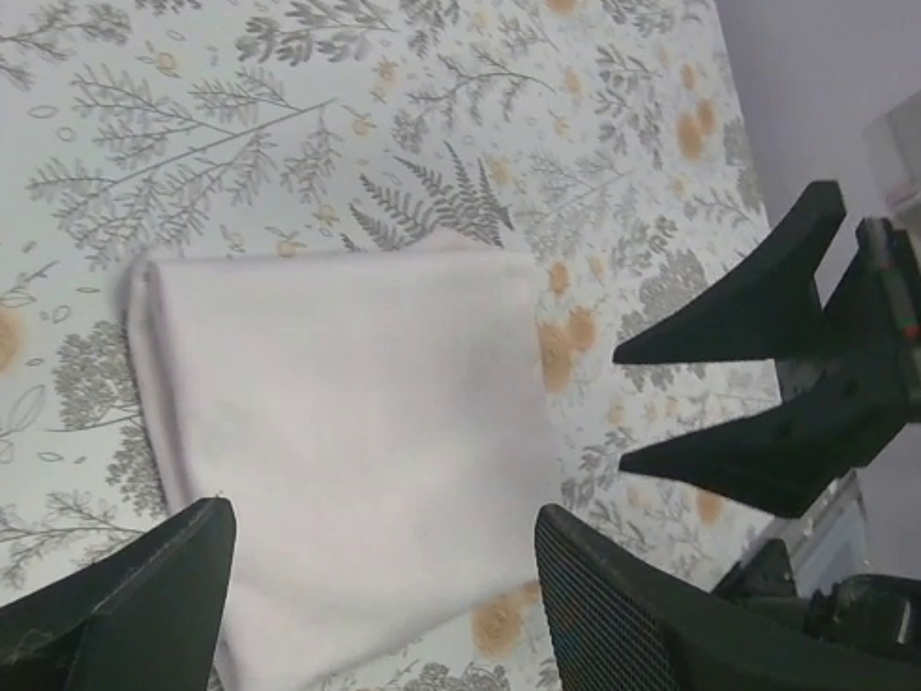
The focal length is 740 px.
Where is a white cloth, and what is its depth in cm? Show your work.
Pixel: (355, 395)
Edges: (325, 257), (375, 655)
Size in the image = √((375 − 325)² + (655 − 257)²) = 401 px
Actual size ≈ 20.0 cm
Distance = focal length × actual size ÷ size in the image = 740 × 20.0 ÷ 401 = 36.9 cm
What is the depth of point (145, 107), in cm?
31.8
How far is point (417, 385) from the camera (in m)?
0.41
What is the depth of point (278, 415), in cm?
35.0
